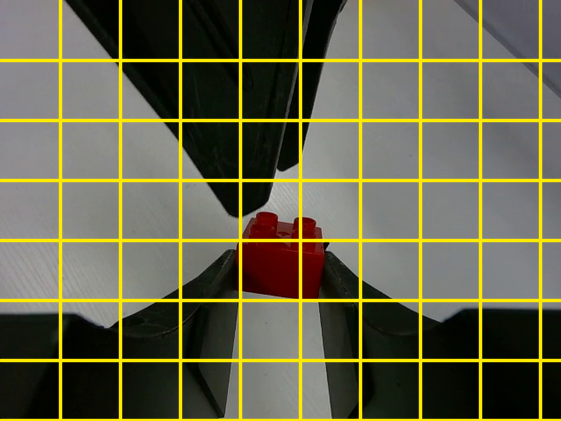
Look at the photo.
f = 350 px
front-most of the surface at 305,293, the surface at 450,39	The surface at 305,293.
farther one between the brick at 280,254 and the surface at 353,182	The surface at 353,182.
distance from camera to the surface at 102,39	78 millimetres.
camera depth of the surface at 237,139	95 millimetres.
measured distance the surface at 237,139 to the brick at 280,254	46 millimetres.
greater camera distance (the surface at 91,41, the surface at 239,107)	The surface at 91,41.
